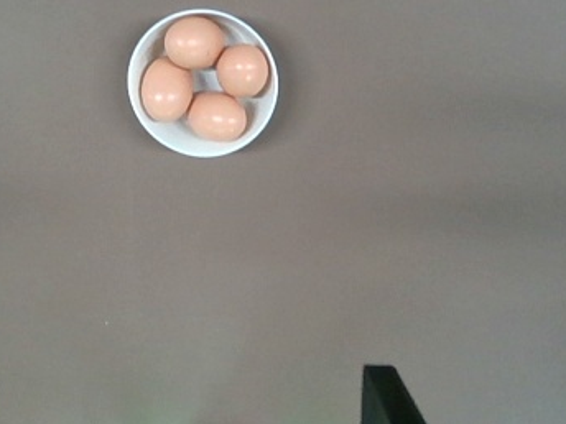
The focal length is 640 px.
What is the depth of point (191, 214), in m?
0.595
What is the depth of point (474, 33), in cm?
52.2
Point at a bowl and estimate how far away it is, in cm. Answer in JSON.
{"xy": [176, 137], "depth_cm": 53.0}
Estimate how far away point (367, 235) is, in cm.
58.8
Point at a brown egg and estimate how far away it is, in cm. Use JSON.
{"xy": [165, 82], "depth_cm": 50.8}
